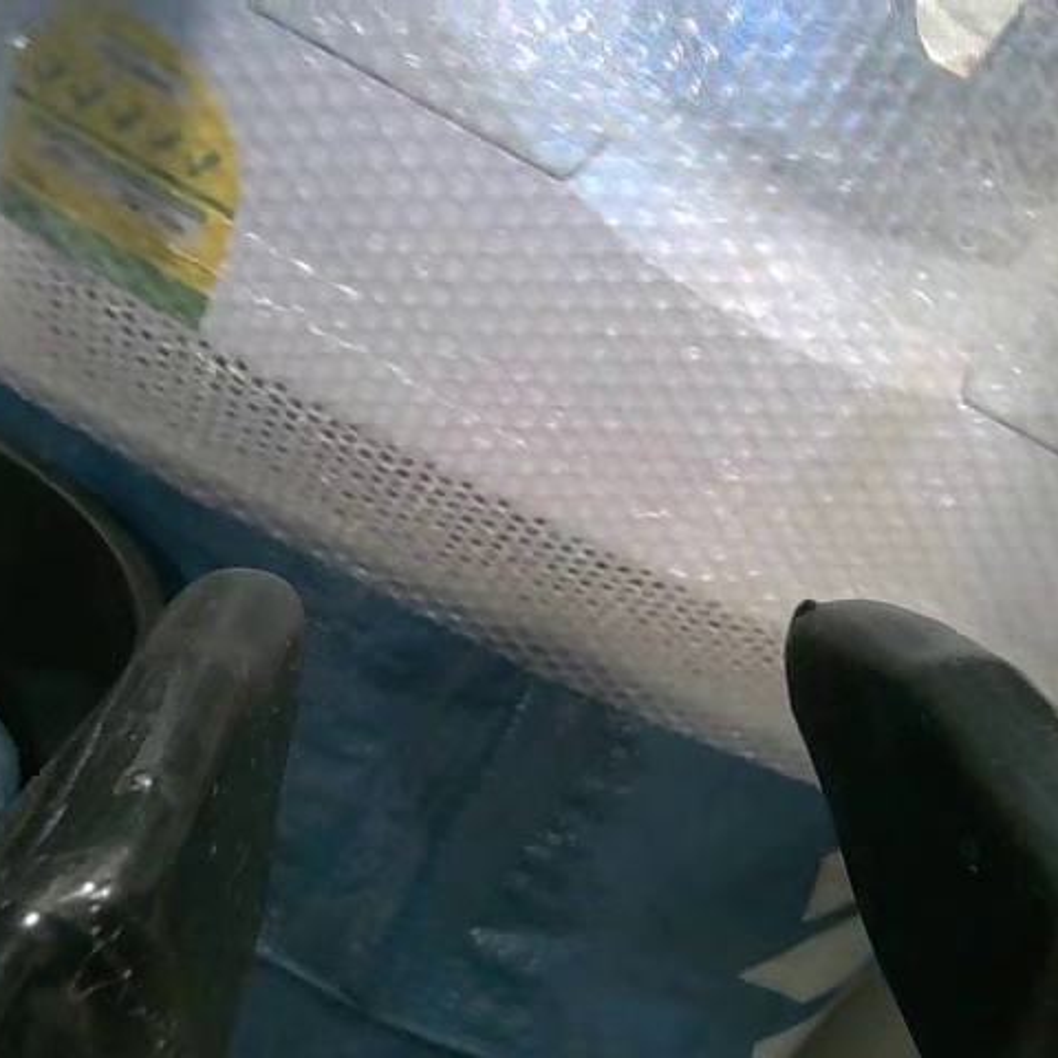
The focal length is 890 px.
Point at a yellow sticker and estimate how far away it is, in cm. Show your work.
Position in the image: (117, 175)
Edges: (16, 84), (232, 213)
Size in the image = sqrt((232 - 16)**2 + (213 - 84)**2) = 252 px
Actual size ~ 7.8 cm
Distance from the camera = focal length * actual size / size in the image = 890 * 7.8 / 252 = 27.5 cm
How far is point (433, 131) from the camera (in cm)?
26.0
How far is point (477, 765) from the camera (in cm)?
39.3
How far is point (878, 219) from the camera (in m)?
0.26
